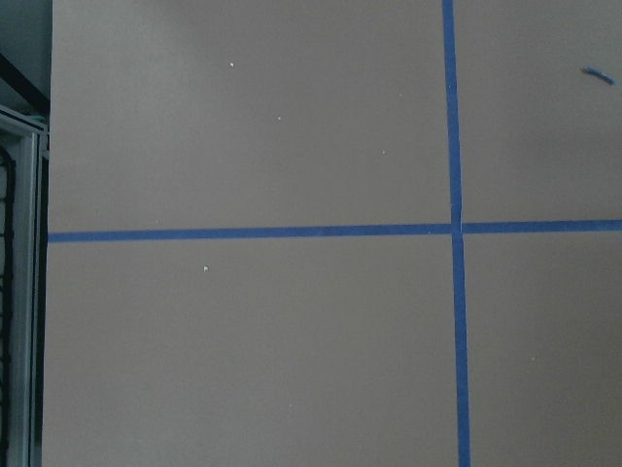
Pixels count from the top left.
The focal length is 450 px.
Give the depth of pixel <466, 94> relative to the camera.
420 mm
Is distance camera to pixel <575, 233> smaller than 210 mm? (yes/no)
no
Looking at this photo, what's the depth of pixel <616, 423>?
386 mm
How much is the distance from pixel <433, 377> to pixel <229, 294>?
203 mm
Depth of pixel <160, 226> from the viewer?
445 mm
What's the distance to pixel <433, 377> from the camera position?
406 mm
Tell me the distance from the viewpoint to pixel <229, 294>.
432 mm
